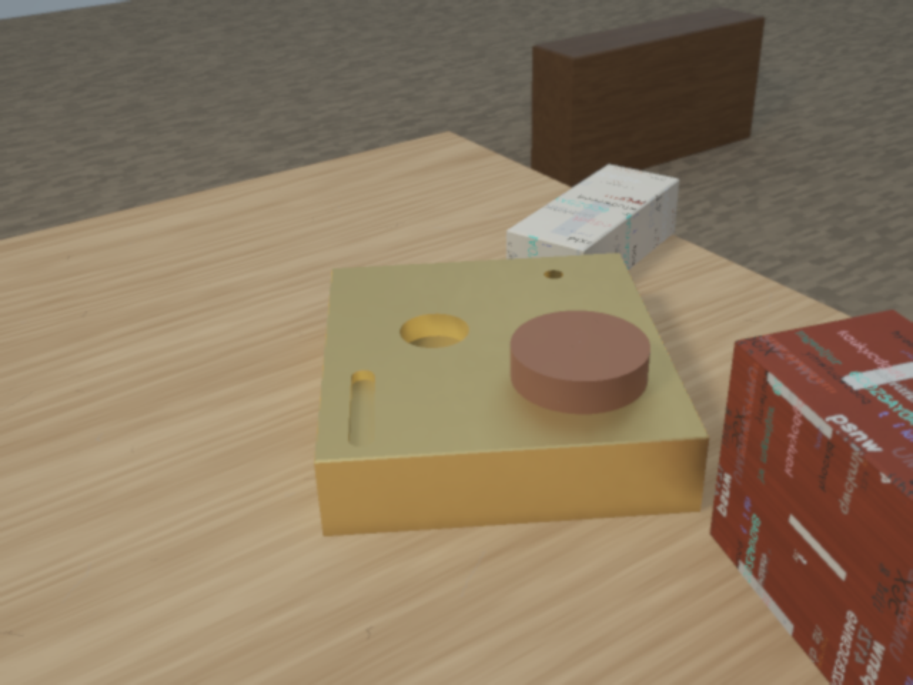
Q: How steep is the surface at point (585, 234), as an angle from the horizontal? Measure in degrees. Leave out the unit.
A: 0
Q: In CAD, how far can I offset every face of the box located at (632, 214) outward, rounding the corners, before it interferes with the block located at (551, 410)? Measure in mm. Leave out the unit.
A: 5
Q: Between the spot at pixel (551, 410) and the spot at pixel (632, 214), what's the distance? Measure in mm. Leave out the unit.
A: 171
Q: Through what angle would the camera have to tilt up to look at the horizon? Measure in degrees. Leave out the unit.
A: 30
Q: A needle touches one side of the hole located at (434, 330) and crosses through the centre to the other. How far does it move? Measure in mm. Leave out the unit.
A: 27
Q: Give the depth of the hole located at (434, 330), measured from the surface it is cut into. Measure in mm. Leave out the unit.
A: 10
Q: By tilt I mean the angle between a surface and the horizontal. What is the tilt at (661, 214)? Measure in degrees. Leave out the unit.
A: 90
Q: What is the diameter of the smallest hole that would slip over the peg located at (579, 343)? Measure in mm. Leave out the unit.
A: 48
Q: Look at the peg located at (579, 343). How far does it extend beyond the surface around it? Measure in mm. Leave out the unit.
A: 13
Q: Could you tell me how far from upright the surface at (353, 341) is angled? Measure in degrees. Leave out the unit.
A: 90
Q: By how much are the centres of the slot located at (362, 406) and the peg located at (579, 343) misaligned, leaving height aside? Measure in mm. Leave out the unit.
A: 76
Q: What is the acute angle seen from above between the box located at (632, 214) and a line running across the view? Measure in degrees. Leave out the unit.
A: 55
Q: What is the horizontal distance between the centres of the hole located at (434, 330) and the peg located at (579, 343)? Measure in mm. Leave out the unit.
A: 62
